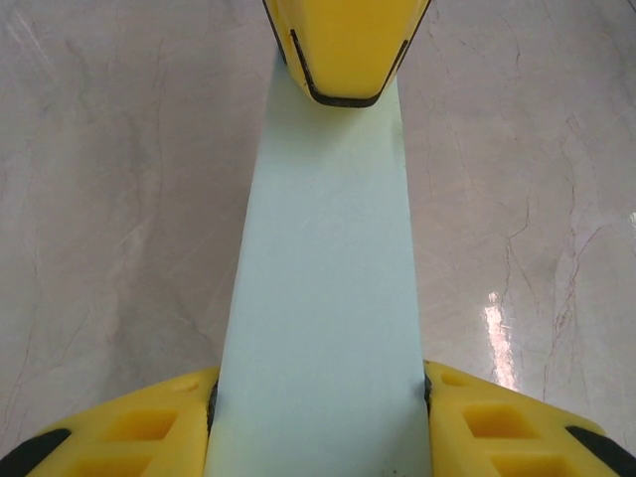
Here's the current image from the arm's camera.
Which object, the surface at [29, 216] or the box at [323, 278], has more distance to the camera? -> The surface at [29, 216]
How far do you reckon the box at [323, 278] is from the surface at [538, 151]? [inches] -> Approximately 8.9in
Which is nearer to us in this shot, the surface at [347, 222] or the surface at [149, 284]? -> The surface at [347, 222]
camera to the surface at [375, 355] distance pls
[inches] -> Approximately 3.0in
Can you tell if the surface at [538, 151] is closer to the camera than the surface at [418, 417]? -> No
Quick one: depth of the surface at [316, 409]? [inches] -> Approximately 2.8in
